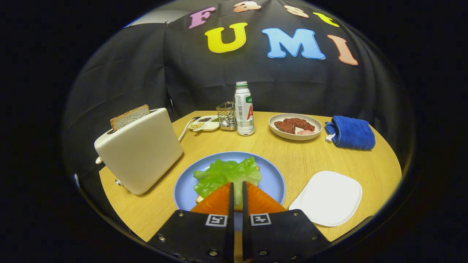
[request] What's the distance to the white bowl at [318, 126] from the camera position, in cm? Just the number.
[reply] 38.5
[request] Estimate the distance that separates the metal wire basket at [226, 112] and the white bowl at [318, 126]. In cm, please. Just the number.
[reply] 36.4
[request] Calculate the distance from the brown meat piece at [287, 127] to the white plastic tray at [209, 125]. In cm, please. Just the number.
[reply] 31.7
